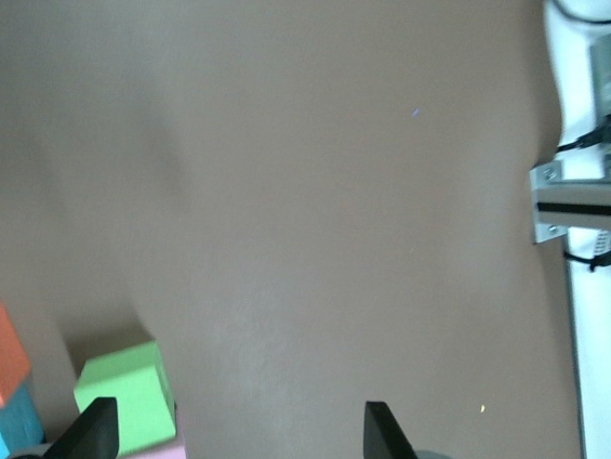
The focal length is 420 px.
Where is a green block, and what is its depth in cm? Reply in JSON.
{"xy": [131, 376], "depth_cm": 29.6}
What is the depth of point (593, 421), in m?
0.523
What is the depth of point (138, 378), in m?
0.298
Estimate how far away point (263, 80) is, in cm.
34.5
